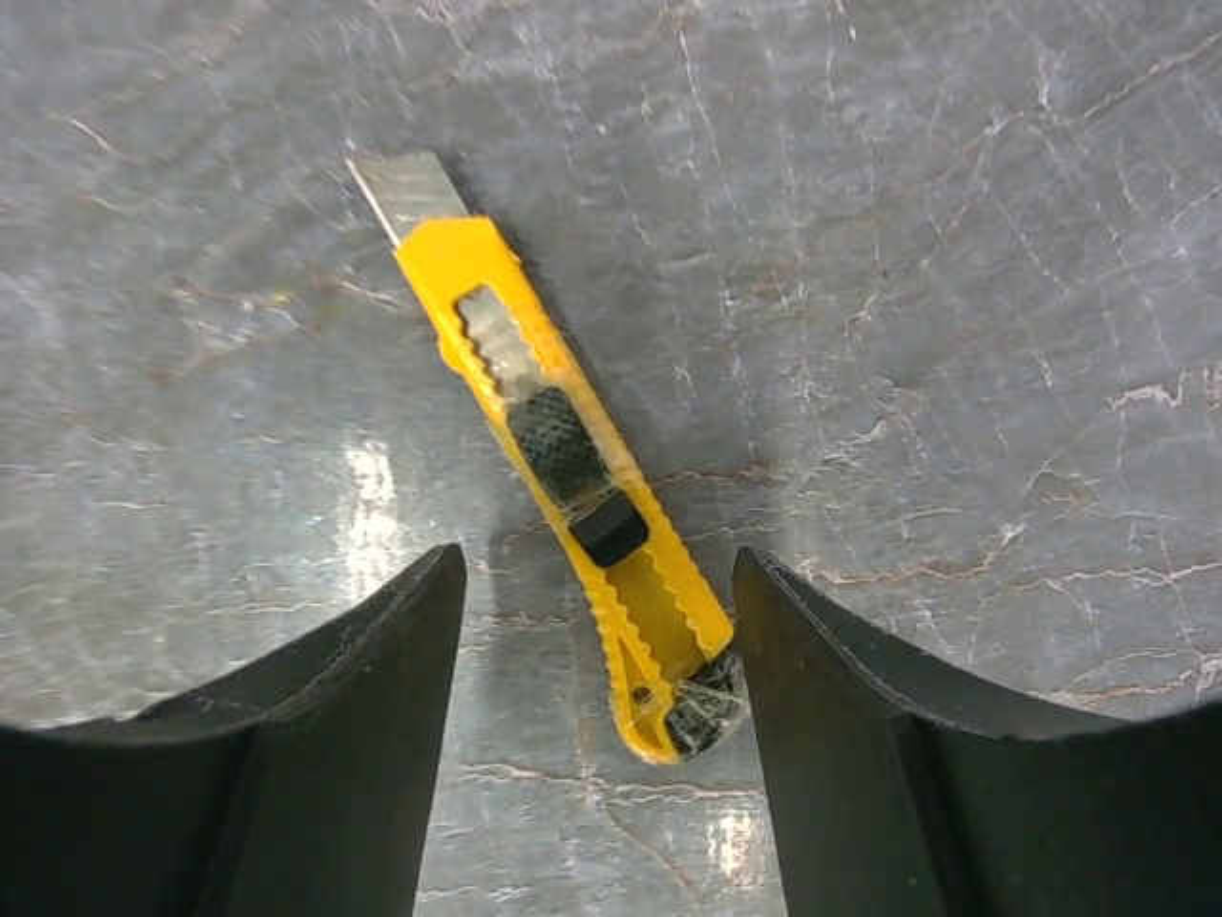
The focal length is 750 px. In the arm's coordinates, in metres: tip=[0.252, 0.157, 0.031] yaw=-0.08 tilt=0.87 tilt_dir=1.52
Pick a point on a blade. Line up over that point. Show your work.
Blade: pixel (409, 190)
Where the gripper would land: (599, 559)
Error right in the picture ~ -0.043 m
Error up in the picture ~ 0.082 m
Picture right, in the arm's axes = (cos(yaw), sin(yaw)) = (cos(-0.08), sin(-0.08)) = (0.997, -0.080)
Picture up, in the arm's axes = (-sin(yaw), cos(yaw)) = (0.080, 0.997)
Move = error right * picture right + error up * picture up = -0.043 * (0.997, -0.080) + 0.082 * (0.080, 0.997) = (-0.036, 0.085) m
New position = tip + move = (0.252, 0.157) + (-0.036, 0.085) = (0.216, 0.242) m
Length of the move = sqrt((-0.036)**2 + 0.085**2) = 0.092 m
Already lined up (within 0.02 m)? 0.092 >= 0.02, so no
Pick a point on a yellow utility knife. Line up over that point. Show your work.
Yellow utility knife: pixel (663, 625)
Where the gripper would land: (599, 559)
Error right in the picture ~ 0.013 m
Error up in the picture ~ -0.015 m
Picture right, in the arm's axes = (cos(yaw), sin(yaw)) = (cos(-0.08), sin(-0.08)) = (0.997, -0.080)
Picture up, in the arm's axes = (-sin(yaw), cos(yaw)) = (0.080, 0.997)
Move = error right * picture right + error up * picture up = 0.013 * (0.997, -0.080) + (-0.015) * (0.080, 0.997) = (0.012, -0.016) m
New position = tip + move = (0.252, 0.157) + (0.012, -0.016) = (0.264, 0.141) m
Length of the move = sqrt(0.012**2 + (-0.016)**2) = 0.02000 m
Already lined up (within 0.02 m)? 0.02000 >= 0.02, so no
